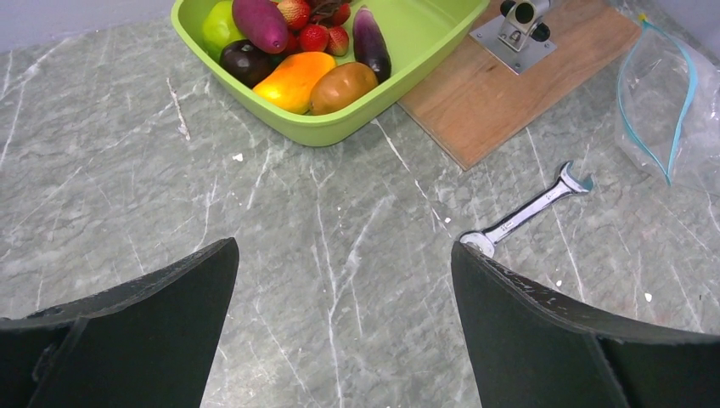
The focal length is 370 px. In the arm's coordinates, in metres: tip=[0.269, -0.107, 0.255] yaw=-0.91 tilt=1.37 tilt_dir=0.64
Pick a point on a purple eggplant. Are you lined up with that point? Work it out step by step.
Purple eggplant: pixel (368, 47)
Spot straight below the gripper: (329, 336)
Offset right in the image ~ 0.031 m
Offset up in the image ~ 0.336 m
Image right, in the arm's axes = (cos(yaw), sin(yaw)) = (cos(-0.91), sin(-0.91)) = (0.614, -0.790)
Image up, in the arm's axes = (-sin(yaw), cos(yaw)) = (0.790, 0.614)
Move = offset right * image right + offset up * image up = 0.031 * (0.614, -0.790) + 0.336 * (0.790, 0.614) = (0.284, 0.182) m
Target = tip + move = (0.269, -0.107) + (0.284, 0.182) = (0.553, 0.075) m
Length of the move = sqrt(0.284**2 + 0.182**2) = 0.337 m
Lined up (within 0.02 m)? 0.337 >= 0.02, so no
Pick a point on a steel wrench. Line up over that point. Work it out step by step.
Steel wrench: pixel (568, 186)
Spot straight below the gripper: (329, 336)
Offset right in the image ~ 0.294 m
Offset up in the image ~ 0.187 m
Image right, in the arm's axes = (cos(yaw), sin(yaw)) = (cos(-0.91), sin(-0.91)) = (0.614, -0.790)
Image up, in the arm's axes = (-sin(yaw), cos(yaw)) = (0.790, 0.614)
Move = offset right * image right + offset up * image up = 0.294 * (0.614, -0.790) + 0.187 * (0.790, 0.614) = (0.328, -0.117) m
Target = tip + move = (0.269, -0.107) + (0.328, -0.117) = (0.597, -0.224) m
Length of the move = sqrt(0.328**2 + (-0.117)**2) = 0.348 m
Lined up before moving (within 0.02 m)? 0.348 >= 0.02, so no
